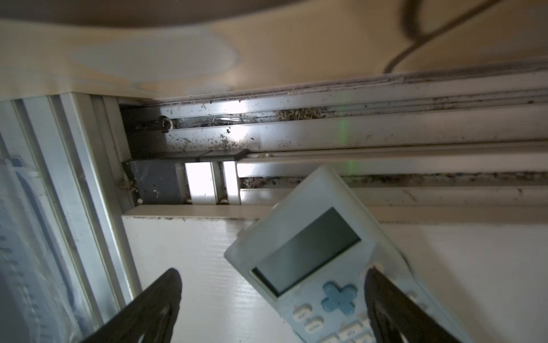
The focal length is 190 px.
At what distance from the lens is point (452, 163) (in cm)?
12.6

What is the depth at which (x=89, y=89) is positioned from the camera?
119 mm

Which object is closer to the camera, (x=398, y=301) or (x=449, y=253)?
(x=398, y=301)

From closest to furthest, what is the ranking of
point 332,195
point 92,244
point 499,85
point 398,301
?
point 398,301
point 332,195
point 499,85
point 92,244

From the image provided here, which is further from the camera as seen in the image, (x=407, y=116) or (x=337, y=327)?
(x=407, y=116)

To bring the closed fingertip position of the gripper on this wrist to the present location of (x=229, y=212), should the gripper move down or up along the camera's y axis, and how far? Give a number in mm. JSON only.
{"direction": "up", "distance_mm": 23}

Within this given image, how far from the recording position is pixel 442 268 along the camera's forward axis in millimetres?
115

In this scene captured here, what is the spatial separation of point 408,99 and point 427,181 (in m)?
0.055

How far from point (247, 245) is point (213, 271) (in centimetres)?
5.5

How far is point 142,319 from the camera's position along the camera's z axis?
0.068 metres

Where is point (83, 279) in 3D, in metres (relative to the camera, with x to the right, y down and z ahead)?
(-0.162, 0.086, 0.162)

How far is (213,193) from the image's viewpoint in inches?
5.63

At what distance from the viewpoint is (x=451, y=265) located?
0.367 feet

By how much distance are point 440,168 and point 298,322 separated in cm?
13.0

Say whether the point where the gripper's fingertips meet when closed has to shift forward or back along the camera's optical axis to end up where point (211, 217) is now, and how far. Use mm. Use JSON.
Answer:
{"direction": "forward", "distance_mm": 37}

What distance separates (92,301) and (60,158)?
12.2 cm

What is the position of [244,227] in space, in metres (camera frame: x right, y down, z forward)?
(-0.020, 0.036, 0.129)

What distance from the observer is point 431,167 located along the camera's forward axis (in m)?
0.128

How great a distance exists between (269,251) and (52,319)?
22.5 centimetres

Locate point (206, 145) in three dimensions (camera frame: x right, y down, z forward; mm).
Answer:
(-58, -20, 164)

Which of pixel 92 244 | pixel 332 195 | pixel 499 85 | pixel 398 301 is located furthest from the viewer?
pixel 92 244

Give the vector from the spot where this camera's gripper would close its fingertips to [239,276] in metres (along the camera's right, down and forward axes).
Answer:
(-0.024, 0.022, 0.047)

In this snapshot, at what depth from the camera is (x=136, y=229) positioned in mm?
143

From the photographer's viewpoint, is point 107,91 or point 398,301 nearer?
point 398,301

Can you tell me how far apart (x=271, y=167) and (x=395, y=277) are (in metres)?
0.094

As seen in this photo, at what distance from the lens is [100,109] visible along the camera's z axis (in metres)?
0.134

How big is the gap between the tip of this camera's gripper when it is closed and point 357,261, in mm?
45
